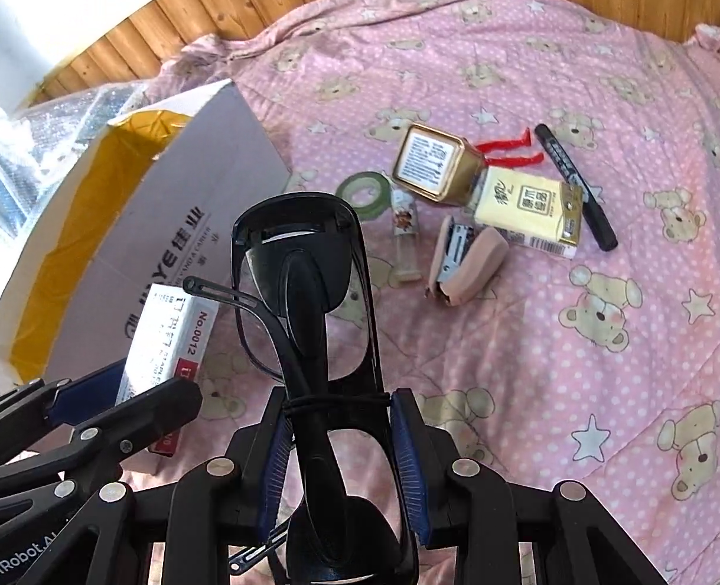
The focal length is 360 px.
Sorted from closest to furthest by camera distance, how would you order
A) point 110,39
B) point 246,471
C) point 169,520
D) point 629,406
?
1. point 169,520
2. point 246,471
3. point 629,406
4. point 110,39

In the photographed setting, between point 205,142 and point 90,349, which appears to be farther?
point 205,142

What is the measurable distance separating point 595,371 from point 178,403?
8.85 inches

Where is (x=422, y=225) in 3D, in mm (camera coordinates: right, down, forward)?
(48, -51, 274)

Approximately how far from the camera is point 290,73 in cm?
45.2

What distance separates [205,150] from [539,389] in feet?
0.92

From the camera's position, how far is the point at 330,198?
128mm

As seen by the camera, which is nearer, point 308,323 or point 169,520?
point 169,520

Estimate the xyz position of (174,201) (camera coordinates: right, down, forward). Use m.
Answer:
(-0.128, -0.064, 0.225)

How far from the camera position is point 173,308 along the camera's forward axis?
0.441 feet

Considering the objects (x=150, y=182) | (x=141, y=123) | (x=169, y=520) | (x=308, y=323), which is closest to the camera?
(x=169, y=520)

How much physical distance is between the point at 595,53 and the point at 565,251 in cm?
34.6

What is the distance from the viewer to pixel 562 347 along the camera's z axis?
0.20 metres

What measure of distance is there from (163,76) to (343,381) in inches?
27.65

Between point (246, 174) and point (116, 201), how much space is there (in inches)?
8.78

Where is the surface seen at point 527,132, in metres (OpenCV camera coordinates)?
(0.153, -0.145, 0.282)

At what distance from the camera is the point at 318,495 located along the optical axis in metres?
0.09

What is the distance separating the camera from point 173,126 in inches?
12.27

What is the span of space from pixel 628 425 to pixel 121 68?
1.04m

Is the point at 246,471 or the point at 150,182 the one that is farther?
the point at 150,182

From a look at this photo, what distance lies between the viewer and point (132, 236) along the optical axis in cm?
19.9

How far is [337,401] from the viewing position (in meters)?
0.11

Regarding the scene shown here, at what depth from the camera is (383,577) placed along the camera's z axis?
0.08m
